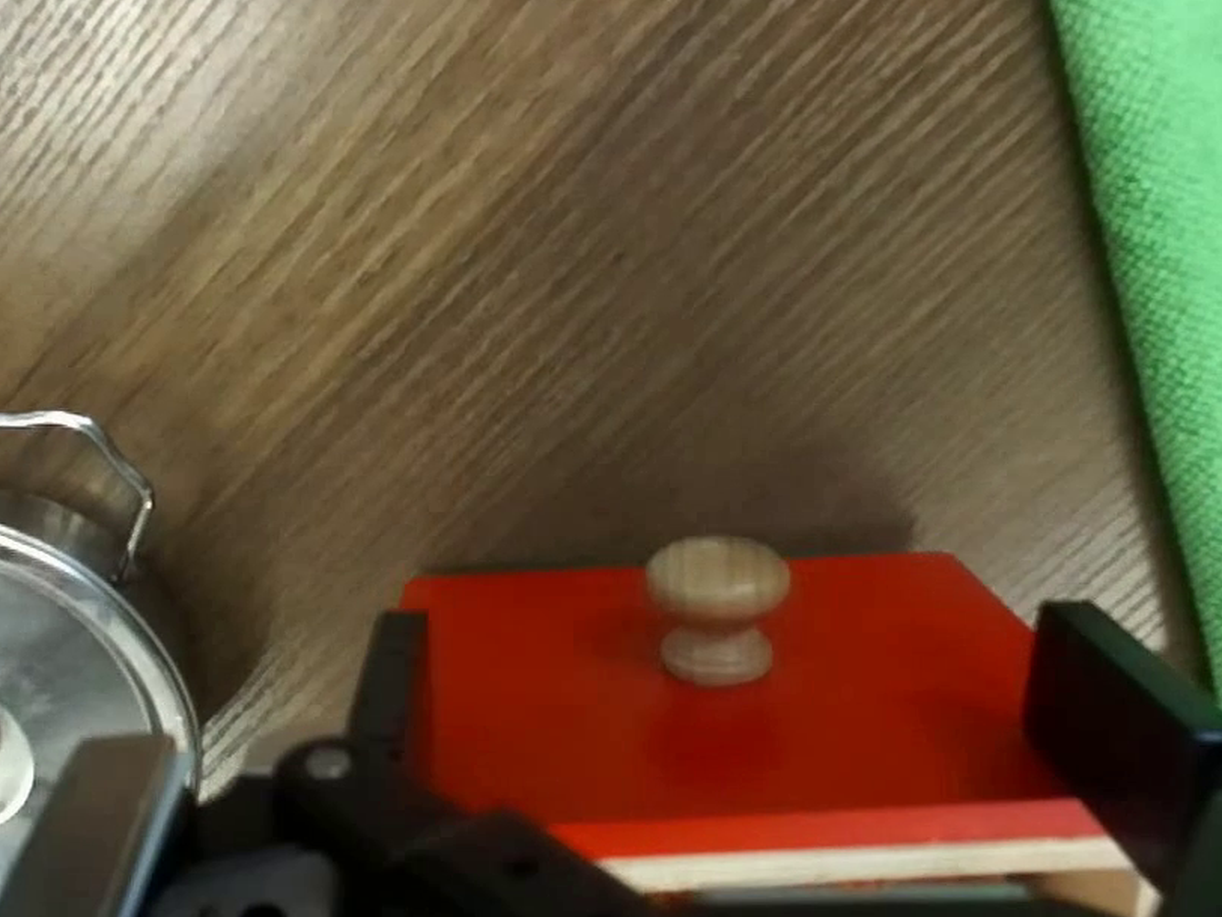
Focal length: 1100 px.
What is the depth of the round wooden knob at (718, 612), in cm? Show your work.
True size: about 2.6 cm
Endpoints: (718, 536), (718, 687)
Size in pixels = 687 - 536 = 151 px
Distance from the camera = focal length * true size / size in pixels = 1100 * 2.6 / 151 = 18.9 cm
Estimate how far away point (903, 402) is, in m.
0.23
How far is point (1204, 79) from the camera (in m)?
0.20
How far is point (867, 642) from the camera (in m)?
0.20
